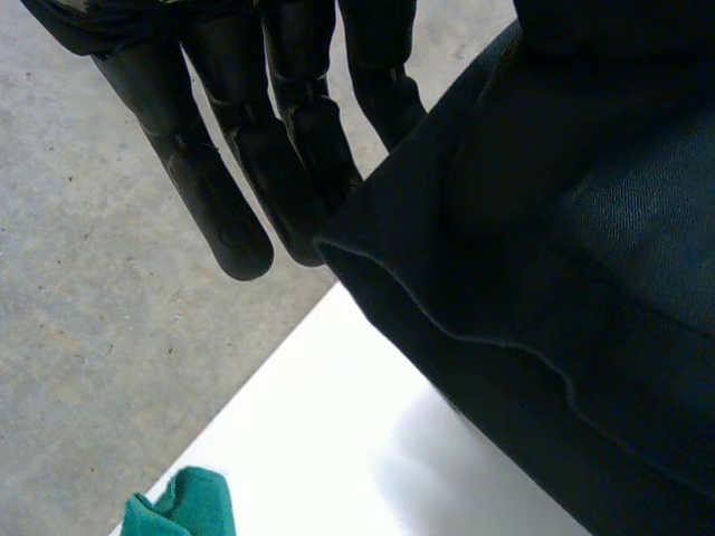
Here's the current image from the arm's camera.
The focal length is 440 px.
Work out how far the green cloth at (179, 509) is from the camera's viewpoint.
39.0 cm
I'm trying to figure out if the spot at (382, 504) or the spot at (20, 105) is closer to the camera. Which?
the spot at (382, 504)
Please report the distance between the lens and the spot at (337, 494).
27.6 cm
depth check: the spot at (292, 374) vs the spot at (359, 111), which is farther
the spot at (359, 111)
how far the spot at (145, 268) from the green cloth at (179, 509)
27.7 cm
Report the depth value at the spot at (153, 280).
53.4 cm
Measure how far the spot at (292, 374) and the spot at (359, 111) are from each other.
38.9 cm
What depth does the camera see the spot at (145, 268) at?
53.0 cm
